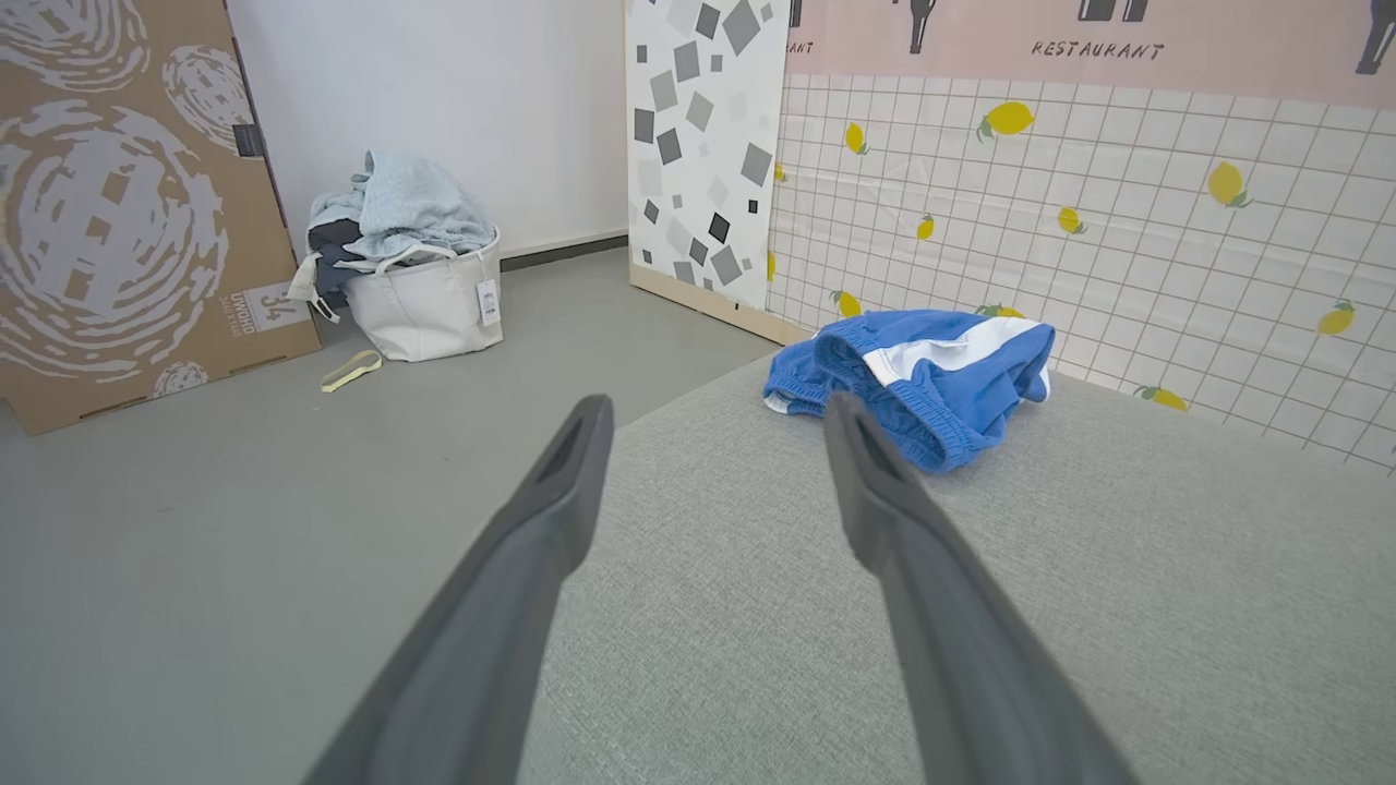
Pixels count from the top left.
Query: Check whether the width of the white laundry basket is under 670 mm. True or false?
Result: true
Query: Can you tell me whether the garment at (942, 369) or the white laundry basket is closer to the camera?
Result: Going with the garment.
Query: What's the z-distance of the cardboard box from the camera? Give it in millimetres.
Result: Roughly 1067 mm from the viewpoint.
